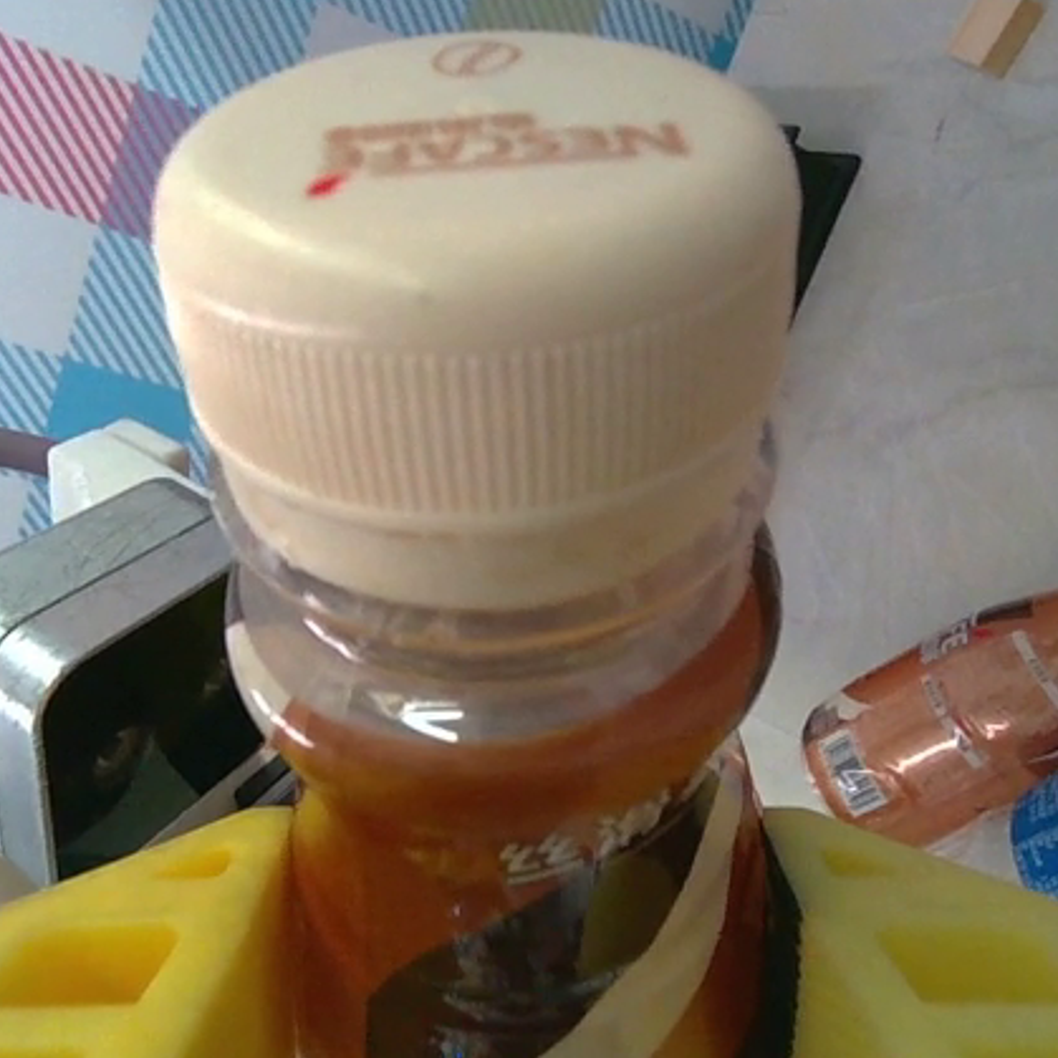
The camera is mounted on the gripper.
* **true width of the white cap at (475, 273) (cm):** 3.7
